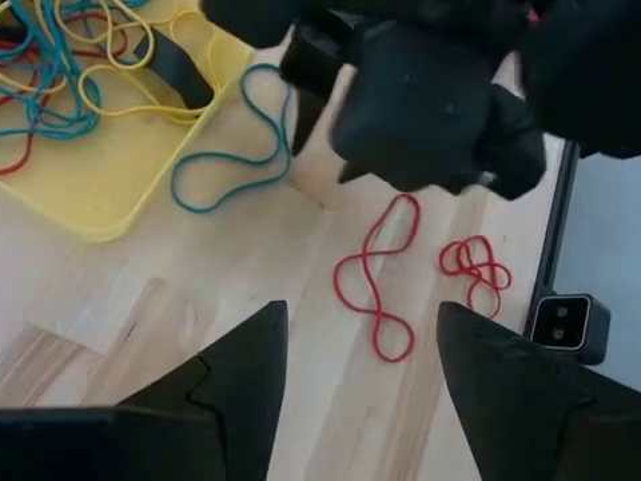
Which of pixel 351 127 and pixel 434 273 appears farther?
pixel 434 273

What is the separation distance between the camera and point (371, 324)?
0.294m

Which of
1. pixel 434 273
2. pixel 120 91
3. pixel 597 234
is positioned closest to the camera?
pixel 120 91

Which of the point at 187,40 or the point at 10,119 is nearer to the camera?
the point at 10,119

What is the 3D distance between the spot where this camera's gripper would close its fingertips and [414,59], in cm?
9.9

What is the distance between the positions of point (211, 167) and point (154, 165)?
3.4 centimetres

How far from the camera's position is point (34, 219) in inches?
8.96

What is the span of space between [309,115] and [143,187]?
10.5cm

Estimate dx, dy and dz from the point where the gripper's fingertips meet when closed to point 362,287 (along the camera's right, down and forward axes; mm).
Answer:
(18, 12, 188)

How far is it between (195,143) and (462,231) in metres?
0.211

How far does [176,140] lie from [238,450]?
0.234 meters

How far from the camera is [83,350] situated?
8.84 inches

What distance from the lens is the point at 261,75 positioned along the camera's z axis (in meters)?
0.300

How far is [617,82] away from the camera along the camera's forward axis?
10.7 cm

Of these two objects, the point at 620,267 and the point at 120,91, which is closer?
the point at 120,91

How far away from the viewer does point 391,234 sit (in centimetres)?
31.6

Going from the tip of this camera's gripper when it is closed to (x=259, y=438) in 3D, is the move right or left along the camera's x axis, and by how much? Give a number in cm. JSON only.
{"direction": "left", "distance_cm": 2.2}

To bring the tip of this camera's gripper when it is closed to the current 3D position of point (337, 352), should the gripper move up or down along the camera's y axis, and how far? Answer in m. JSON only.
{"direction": "down", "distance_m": 0.052}

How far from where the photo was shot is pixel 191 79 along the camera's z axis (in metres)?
0.258

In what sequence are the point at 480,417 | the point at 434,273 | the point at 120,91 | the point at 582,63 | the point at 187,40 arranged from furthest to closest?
the point at 434,273
the point at 187,40
the point at 120,91
the point at 582,63
the point at 480,417

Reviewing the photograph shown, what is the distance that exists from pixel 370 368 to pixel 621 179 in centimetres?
202.1

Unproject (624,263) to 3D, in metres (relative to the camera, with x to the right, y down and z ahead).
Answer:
(1.233, 0.095, 1.724)

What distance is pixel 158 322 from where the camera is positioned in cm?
24.2

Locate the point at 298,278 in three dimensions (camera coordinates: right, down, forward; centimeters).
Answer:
(-1.4, 2.5, 28.0)

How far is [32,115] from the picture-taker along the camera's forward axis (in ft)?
0.761

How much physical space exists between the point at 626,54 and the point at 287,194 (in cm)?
21.1

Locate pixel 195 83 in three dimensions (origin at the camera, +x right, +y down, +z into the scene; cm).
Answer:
(-7.5, -9.4, 26.0)
